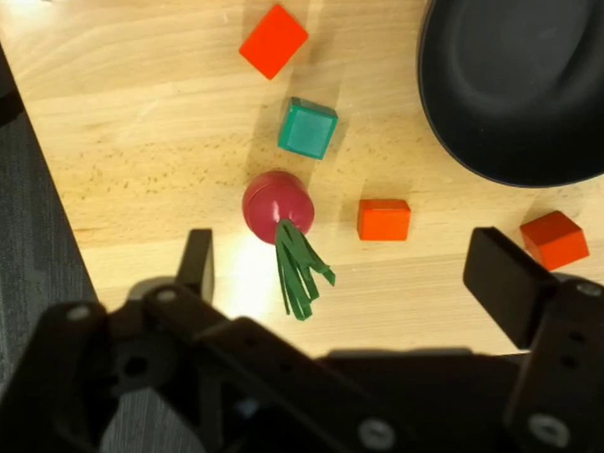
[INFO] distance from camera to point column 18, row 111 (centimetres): 97.3
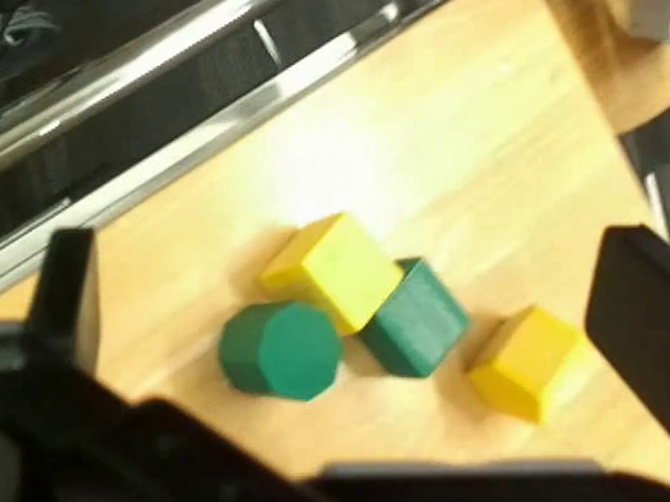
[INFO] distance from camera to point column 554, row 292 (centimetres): 47.3
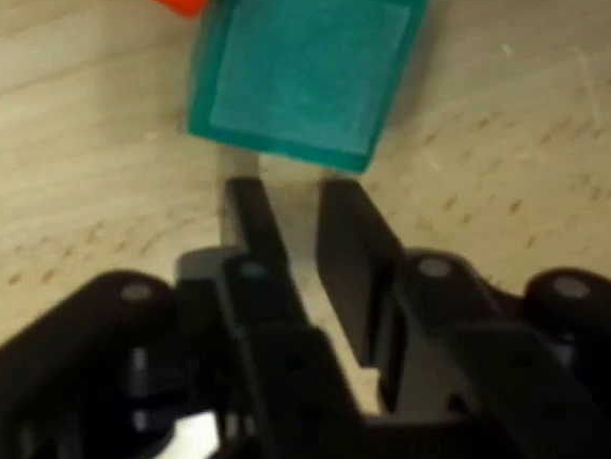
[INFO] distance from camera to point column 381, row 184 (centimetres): 16.5
